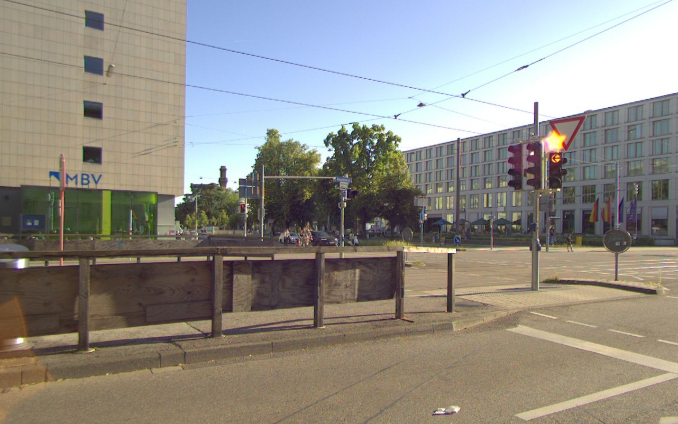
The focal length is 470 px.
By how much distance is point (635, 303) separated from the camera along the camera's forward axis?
9434 millimetres

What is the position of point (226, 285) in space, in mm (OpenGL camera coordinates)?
(-1393, -870, -5710)

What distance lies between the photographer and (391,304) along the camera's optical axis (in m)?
7.33

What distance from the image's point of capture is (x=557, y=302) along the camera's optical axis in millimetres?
9349

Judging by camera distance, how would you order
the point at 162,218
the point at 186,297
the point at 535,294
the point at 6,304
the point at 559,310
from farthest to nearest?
the point at 162,218
the point at 535,294
the point at 559,310
the point at 186,297
the point at 6,304

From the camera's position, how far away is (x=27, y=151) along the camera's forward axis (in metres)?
33.2

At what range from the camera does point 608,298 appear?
32.6 ft

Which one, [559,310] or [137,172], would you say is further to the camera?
[137,172]

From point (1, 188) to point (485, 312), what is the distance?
119 feet

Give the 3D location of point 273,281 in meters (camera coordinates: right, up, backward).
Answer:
(-0.85, -0.87, -6.03)

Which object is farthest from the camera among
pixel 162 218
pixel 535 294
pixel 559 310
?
pixel 162 218

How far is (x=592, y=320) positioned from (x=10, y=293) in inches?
321

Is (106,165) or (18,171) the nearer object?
(18,171)

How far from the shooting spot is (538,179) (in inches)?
431

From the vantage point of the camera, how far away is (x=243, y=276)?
5818mm

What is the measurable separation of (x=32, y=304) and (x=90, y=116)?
3548cm

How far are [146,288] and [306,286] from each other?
6.82ft

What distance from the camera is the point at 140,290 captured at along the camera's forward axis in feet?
17.0

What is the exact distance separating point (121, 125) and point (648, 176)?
7855 centimetres

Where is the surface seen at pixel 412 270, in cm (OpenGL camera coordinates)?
(249, -193, -1592)

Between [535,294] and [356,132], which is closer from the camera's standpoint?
[535,294]

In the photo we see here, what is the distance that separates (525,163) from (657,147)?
8012 centimetres

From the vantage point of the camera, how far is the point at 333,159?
220 feet
